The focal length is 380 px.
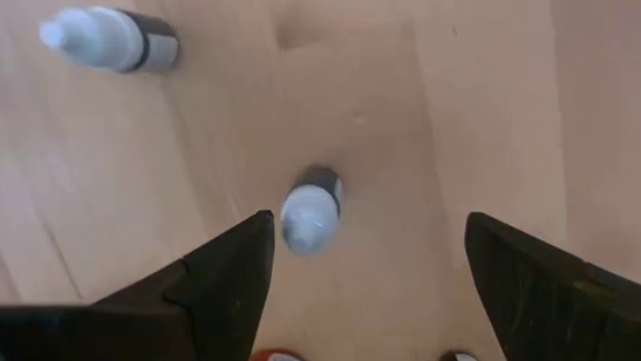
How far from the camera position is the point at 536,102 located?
0.433ft

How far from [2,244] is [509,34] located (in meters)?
0.219

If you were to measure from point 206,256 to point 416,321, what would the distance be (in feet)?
0.381

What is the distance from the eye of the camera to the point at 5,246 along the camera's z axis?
6.62 inches

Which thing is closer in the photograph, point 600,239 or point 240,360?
point 240,360

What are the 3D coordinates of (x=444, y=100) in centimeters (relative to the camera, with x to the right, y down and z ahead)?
(4.5, -2.9, 13.5)

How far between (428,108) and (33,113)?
0.492 feet

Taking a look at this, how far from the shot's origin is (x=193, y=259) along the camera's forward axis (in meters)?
0.076

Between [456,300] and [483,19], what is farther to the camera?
[456,300]

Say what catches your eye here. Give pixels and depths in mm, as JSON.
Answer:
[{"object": "small bottle", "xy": [311, 210], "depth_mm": 113}]

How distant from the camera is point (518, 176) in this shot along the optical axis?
0.460 ft

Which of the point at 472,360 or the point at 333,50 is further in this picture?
the point at 472,360

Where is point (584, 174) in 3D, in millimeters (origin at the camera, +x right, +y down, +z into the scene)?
(100, -2, 138)

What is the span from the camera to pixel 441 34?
129 mm

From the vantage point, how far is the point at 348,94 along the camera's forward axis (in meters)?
0.137

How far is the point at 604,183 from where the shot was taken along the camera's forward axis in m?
0.138

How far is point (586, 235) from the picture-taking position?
14.4 cm

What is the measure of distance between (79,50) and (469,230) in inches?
4.42
